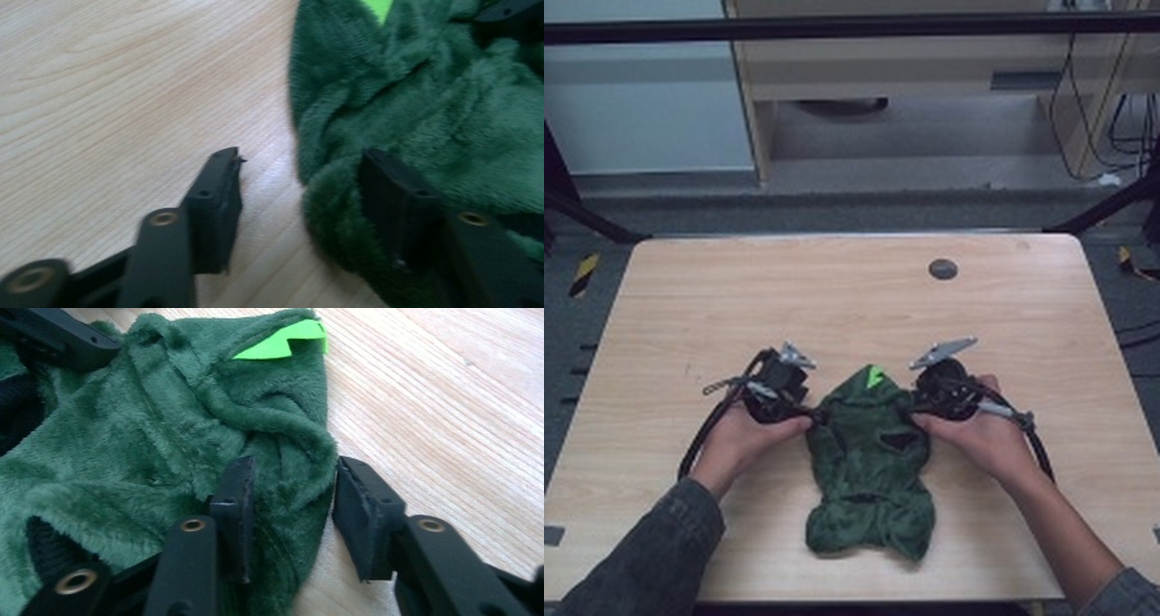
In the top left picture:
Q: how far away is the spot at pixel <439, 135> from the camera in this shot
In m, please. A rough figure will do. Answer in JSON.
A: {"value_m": 0.10}
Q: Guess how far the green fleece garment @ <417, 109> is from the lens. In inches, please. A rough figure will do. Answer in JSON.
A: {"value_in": 4}
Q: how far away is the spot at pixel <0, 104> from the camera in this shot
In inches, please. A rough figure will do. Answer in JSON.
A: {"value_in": 5}
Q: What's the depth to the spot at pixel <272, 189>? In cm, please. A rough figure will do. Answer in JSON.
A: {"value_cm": 11}
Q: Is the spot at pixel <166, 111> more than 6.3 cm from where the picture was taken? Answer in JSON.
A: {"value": true}
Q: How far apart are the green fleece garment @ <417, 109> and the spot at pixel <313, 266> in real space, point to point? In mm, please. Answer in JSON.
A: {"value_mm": 70}
